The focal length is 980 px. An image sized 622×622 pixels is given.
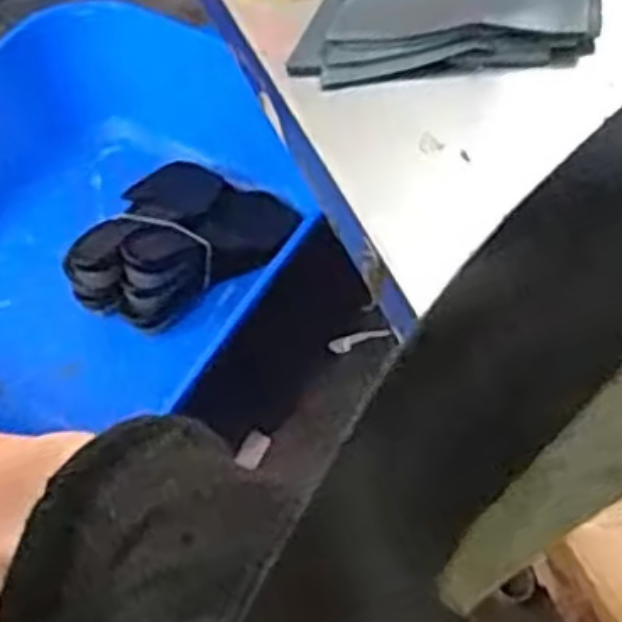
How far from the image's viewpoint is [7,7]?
5.205 ft

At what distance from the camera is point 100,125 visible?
53.68 inches

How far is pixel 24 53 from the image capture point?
1.316 meters

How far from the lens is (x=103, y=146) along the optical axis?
4.493ft

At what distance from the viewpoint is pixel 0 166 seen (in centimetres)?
135.5

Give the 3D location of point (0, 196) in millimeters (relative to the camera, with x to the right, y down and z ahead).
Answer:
(-423, -159, 1353)

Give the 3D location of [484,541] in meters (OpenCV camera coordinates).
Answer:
(0.023, 0.030, 0.132)

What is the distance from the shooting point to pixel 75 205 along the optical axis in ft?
4.493

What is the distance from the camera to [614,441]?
125 millimetres

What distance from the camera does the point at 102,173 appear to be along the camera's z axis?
137.7cm

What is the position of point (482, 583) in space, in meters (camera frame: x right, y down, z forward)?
(0.023, 0.036, 0.134)

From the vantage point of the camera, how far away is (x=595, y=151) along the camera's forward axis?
0.113m
